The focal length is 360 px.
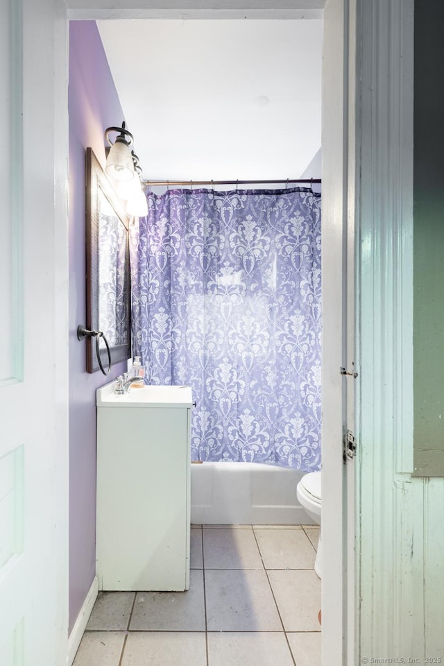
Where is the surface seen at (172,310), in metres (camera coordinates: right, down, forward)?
(-0.32, -0.15, 2.32)

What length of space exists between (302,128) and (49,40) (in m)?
1.80

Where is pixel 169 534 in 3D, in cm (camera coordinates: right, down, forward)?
(-24, 93, 165)

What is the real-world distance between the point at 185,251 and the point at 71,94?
3.77 ft

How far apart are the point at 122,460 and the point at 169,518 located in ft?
1.13

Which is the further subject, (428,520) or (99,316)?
(99,316)

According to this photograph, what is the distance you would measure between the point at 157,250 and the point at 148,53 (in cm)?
102

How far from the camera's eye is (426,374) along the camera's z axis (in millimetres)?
670

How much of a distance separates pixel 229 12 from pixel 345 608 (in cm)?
139

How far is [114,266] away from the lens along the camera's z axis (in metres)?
1.90

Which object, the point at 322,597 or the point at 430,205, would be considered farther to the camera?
the point at 322,597

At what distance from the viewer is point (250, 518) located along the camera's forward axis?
2.26 meters

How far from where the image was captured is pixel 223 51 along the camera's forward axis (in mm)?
1598

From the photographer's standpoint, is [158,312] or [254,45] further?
[158,312]

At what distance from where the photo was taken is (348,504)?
2.32 feet

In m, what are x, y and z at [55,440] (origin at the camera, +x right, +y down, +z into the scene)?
(-0.36, 0.23, 0.77)

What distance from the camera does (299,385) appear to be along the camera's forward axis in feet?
7.57

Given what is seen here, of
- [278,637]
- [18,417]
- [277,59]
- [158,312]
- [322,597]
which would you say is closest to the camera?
[18,417]

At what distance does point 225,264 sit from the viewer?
7.64 ft

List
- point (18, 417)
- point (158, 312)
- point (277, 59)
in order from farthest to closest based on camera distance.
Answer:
point (158, 312) > point (277, 59) > point (18, 417)

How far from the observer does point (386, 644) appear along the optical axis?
67 centimetres

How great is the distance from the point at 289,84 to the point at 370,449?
6.15 ft

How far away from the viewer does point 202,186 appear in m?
2.47
